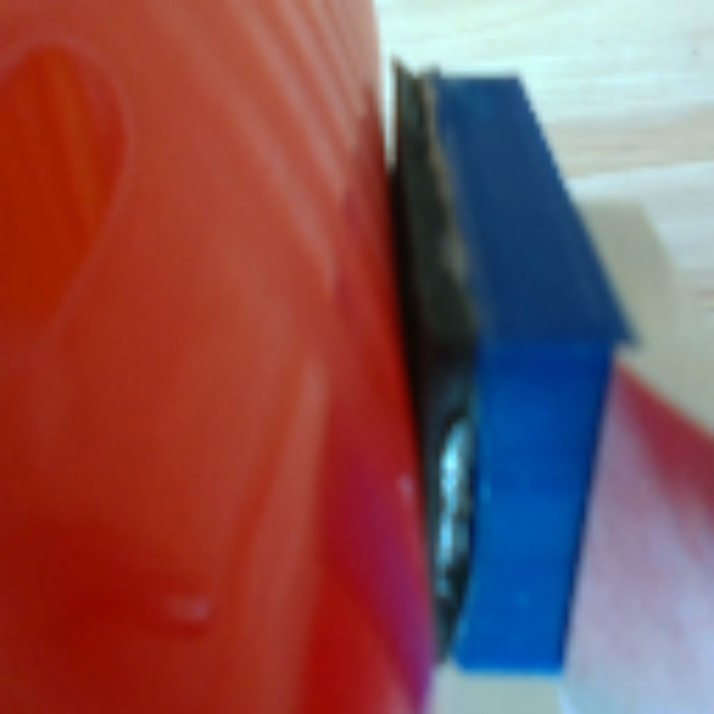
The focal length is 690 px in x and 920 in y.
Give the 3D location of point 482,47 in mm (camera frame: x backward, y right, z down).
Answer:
(-412, 74, -137)

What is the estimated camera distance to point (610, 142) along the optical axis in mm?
445

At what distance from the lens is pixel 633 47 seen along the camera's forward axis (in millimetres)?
411

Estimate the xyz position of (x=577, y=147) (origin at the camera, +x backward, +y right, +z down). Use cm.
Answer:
(-44.7, 14.1, -10.0)

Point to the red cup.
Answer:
(198, 365)

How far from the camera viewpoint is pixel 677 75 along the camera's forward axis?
16.57 inches

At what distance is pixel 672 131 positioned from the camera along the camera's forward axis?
1.444 ft

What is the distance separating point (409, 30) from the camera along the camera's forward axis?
40.7 cm

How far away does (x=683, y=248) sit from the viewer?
19.06 inches

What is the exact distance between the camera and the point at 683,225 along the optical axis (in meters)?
0.475

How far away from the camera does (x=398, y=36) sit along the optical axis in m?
0.408
